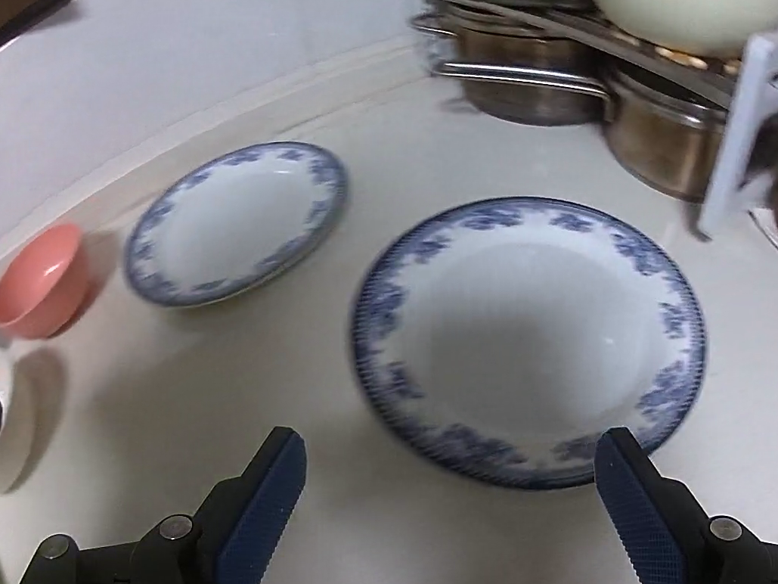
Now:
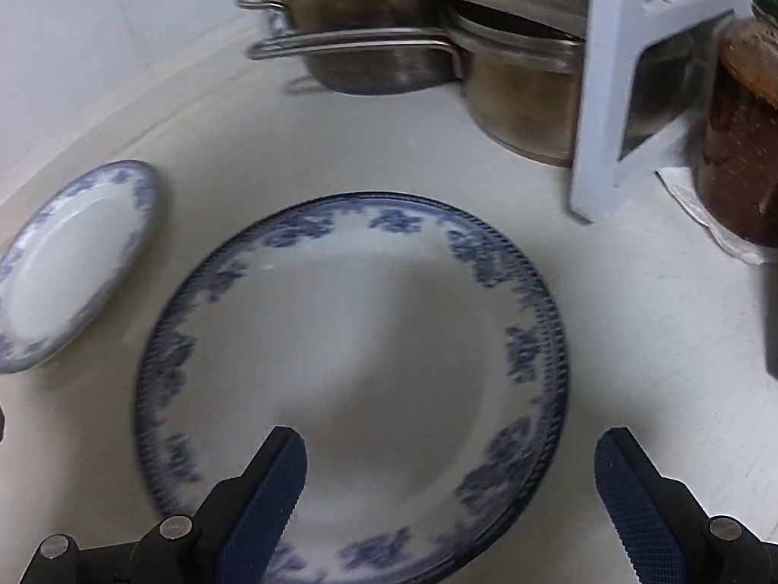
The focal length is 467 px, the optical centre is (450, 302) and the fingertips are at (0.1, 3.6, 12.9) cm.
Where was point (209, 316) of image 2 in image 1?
[419, 274]
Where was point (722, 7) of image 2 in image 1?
out of view
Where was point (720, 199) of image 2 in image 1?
out of view
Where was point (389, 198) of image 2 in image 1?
[562, 204]
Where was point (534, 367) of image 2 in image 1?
[683, 329]
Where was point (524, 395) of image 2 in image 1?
[676, 347]
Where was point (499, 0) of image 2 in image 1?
[665, 70]
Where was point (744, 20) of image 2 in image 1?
out of view
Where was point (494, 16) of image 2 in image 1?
[656, 80]
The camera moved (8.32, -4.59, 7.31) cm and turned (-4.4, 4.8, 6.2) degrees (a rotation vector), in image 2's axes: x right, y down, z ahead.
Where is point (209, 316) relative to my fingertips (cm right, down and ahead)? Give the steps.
Same point in image 1: (419, 274)
Lens distortion: too large to triangulate
Depth by eye: about 23.5 cm
Right of the camera: about -13.4 cm
Down from the camera: about 0.8 cm
Offset = (right, down, depth) - fingertips = (-13.4, 0.8, 23.5) - (0.1, 3.6, 12.9) = (-13.5, -2.8, 10.6) cm
Between the fingers? no
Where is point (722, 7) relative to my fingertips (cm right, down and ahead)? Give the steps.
Same point in image 1: out of view, so can't triangulate
Depth by eye: about 19.4 cm
Right of the camera: about 15.6 cm
Down from the camera: about -17.0 cm
Offset = (right, down, depth) - fingertips = (15.6, -17.0, 19.4) - (0.1, 3.6, 12.9) = (15.5, -20.6, 6.5) cm
Between the fingers? no
